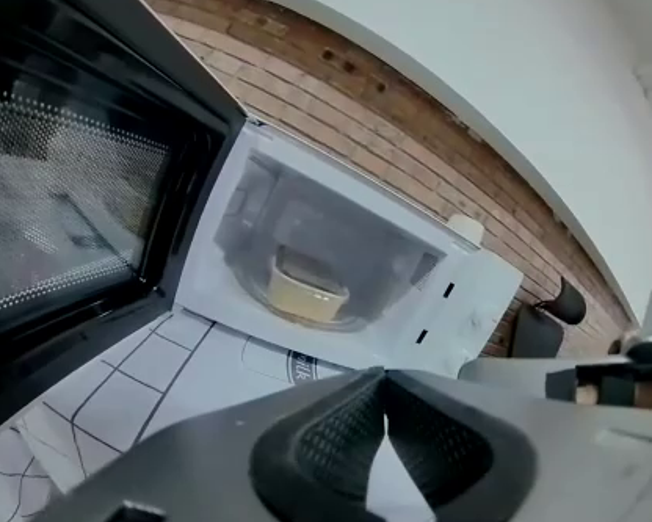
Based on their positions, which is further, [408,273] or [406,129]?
[406,129]

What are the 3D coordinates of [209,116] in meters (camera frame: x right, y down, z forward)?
(-0.100, -0.116, 0.174)

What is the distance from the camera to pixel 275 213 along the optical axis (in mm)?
530

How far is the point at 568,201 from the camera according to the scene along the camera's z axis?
2.046 ft

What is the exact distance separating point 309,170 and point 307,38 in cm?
67.8

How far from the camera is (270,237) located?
1.772 feet

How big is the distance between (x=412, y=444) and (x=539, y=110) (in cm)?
102.2

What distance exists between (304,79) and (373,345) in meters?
0.748

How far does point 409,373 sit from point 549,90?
109.0 cm

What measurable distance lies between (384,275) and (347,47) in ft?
2.365

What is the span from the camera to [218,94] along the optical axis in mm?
164

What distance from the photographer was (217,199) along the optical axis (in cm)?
26.0

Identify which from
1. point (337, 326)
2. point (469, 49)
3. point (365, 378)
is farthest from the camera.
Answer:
point (469, 49)

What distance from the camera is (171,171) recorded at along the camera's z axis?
189 mm

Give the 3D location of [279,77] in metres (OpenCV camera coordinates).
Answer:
(-0.161, -0.548, 0.616)

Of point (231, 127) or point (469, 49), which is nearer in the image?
point (231, 127)

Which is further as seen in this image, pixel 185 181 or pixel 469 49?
pixel 469 49

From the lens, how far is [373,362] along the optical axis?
0.328 metres

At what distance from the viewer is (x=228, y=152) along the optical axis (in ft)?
0.758

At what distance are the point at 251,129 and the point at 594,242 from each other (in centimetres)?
141.7

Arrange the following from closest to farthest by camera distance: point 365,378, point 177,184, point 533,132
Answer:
point 365,378 < point 177,184 < point 533,132

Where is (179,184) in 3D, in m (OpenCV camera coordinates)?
(-0.136, -0.068, 0.202)

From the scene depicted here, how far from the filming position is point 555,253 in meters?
0.835
